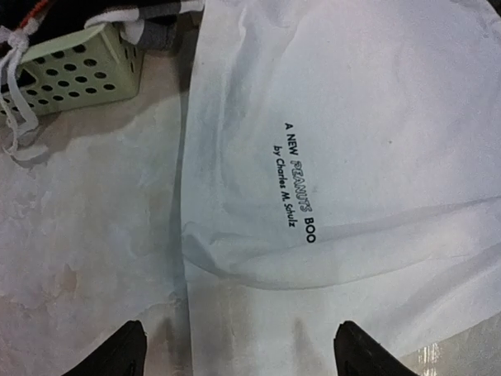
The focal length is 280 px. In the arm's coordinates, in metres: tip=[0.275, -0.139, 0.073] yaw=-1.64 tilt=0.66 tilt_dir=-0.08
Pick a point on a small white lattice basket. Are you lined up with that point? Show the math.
Small white lattice basket: pixel (77, 74)
Going straight down, the gripper lands at: (238, 306)
Error right in the image ≈ -0.105 m
Error up in the image ≈ 0.138 m
Image right, in the arm's axes = (cos(yaw), sin(yaw)) = (cos(-1.64), sin(-1.64)) = (-0.069, -0.998)
Image up, in the arm's axes = (-sin(yaw), cos(yaw)) = (0.998, -0.069)
Move = error right × image right + error up × image up = -0.105 × (-0.069, -0.998) + 0.138 × (0.998, -0.069) = (0.145, 0.095) m
Target = tip + move = (0.275, -0.139) + (0.145, 0.095) = (0.420, -0.044) m
Length of the move = √(0.145² + 0.095²) = 0.173 m
Lined up (within 0.02 m)? 0.173 ≥ 0.02, so no
